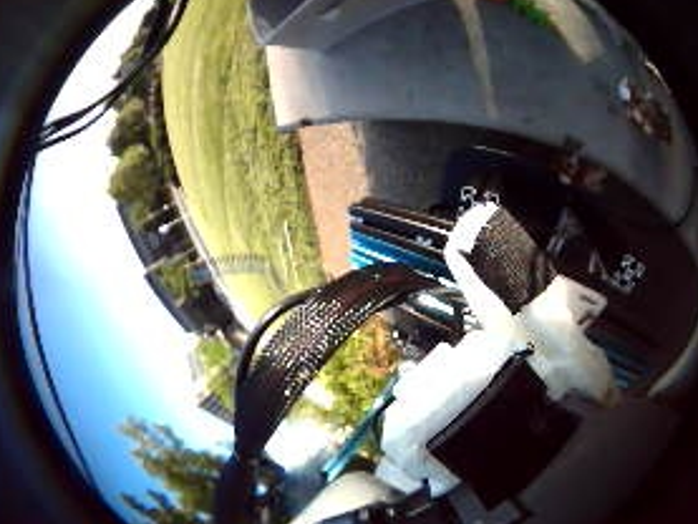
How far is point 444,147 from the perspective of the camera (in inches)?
27.38

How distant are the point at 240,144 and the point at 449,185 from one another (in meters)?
2.27

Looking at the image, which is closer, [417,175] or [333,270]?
[417,175]

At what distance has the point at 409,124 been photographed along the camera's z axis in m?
0.73

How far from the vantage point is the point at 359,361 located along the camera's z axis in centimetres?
169.2

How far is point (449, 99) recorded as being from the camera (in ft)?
0.80

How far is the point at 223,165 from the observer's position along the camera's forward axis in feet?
7.94

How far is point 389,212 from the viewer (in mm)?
264

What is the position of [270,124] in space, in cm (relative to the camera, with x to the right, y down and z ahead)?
(-66.1, -112.2, 130.6)

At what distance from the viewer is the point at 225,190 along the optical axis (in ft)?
9.47

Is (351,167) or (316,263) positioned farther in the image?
(316,263)

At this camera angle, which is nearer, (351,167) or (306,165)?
(351,167)

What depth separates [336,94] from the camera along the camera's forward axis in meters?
0.37

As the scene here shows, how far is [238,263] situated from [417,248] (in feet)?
6.30

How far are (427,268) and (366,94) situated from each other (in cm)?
38.7

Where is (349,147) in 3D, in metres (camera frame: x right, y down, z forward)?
(-0.009, -0.668, 1.016)

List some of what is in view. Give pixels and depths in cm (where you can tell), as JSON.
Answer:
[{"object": "black mesh strap", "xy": [316, 343]}, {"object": "lawn", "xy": [228, 117], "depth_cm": 167.5}, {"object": "container", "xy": [555, 217]}]

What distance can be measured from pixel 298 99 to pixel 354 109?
203mm
